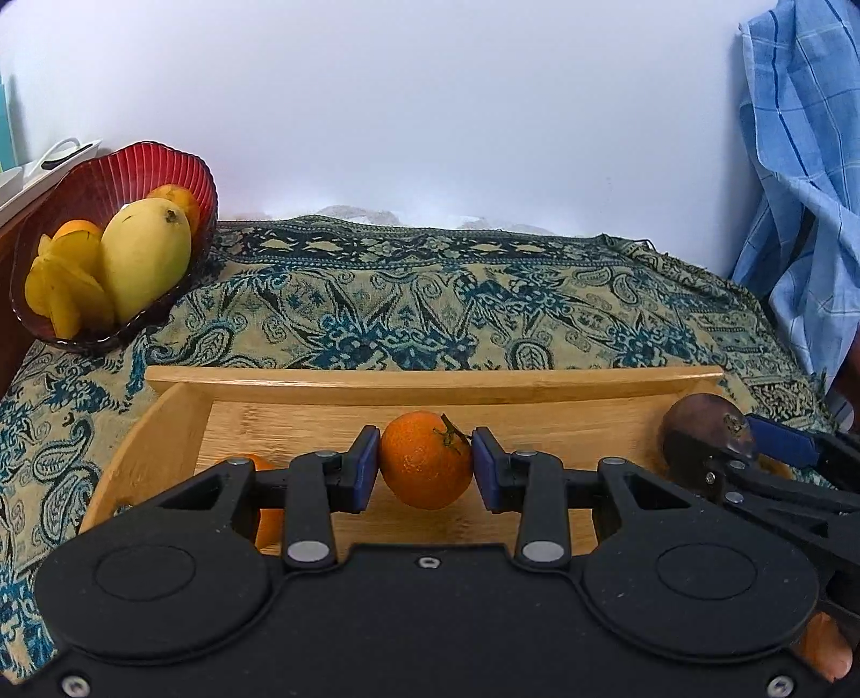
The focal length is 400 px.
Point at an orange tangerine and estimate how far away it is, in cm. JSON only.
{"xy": [425, 460], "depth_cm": 12.8}
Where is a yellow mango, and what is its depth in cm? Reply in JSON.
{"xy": [144, 257], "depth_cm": 23.0}
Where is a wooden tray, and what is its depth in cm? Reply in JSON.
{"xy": [430, 384], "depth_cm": 21.6}
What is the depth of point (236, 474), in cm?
8.4
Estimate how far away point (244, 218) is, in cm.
48.0
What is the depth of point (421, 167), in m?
0.46
